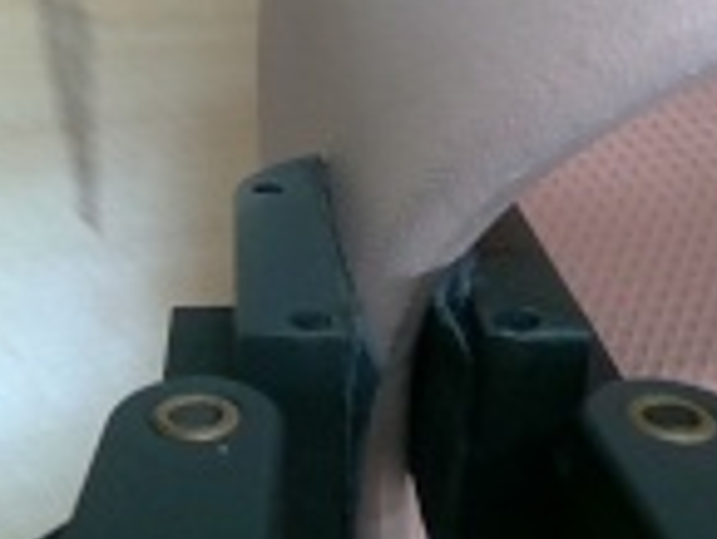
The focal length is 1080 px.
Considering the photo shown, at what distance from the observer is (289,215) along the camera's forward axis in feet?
0.315

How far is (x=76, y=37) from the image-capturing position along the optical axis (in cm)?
19.5

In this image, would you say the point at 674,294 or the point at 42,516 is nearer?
the point at 42,516

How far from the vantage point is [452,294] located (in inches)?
3.56

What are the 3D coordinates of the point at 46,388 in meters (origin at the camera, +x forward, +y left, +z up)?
(0.175, 0.052, -0.020)

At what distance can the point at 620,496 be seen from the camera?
2.79 inches

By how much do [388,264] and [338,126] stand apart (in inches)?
0.67

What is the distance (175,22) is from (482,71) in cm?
12.7

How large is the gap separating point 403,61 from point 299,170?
0.017 meters

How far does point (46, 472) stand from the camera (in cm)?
17.0

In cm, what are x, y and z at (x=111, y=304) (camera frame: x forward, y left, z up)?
(18.2, 4.3, -0.6)

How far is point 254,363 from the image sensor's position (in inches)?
3.15

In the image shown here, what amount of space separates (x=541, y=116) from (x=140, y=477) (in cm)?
4.0

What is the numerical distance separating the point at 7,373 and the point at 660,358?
0.109 meters

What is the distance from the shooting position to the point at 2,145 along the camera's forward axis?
18.5cm

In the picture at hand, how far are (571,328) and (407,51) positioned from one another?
28 mm

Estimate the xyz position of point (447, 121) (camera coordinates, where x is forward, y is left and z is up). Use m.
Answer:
(0.088, -0.007, 0.012)

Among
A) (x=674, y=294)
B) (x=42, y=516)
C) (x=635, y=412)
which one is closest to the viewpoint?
(x=635, y=412)

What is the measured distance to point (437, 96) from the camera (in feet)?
0.294

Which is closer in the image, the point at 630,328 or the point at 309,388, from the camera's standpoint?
the point at 309,388

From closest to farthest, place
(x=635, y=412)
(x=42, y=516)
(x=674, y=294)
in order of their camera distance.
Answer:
1. (x=635, y=412)
2. (x=42, y=516)
3. (x=674, y=294)

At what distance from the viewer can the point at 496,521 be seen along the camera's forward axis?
8.6 cm

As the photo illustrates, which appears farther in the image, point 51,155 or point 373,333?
point 51,155
